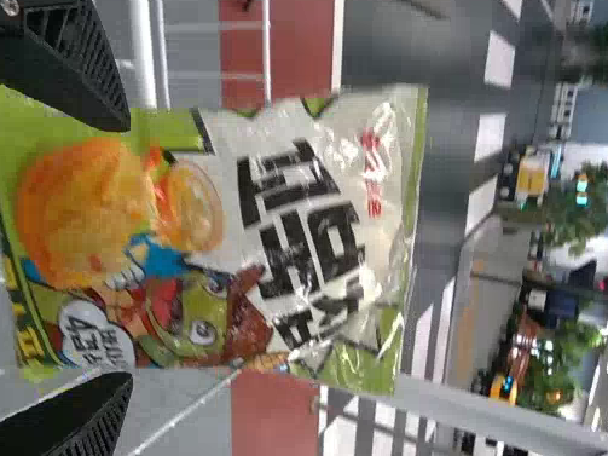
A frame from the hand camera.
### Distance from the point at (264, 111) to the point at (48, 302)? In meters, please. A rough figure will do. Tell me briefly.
The Euclidean distance from the point at (48, 302) to the point at (264, 111) measures 0.15m.

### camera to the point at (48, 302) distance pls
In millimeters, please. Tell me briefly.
The camera sees the point at (48, 302) at a depth of 243mm.

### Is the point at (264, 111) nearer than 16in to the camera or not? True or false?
true

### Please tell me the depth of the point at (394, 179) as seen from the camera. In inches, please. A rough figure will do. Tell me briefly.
The range from the camera to the point at (394, 179) is 10in.

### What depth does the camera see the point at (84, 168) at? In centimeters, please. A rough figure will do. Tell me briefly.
The estimated depth of the point at (84, 168) from the camera is 23cm.

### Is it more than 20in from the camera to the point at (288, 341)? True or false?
false

